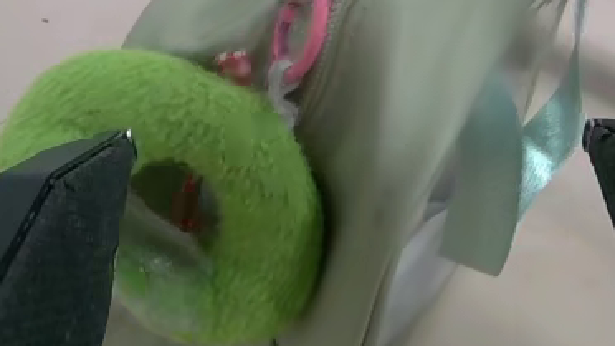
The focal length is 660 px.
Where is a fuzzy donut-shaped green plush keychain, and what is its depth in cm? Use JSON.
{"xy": [222, 287], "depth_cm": 12.4}
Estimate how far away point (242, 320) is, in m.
0.125
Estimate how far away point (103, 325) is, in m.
0.085
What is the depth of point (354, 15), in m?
0.139
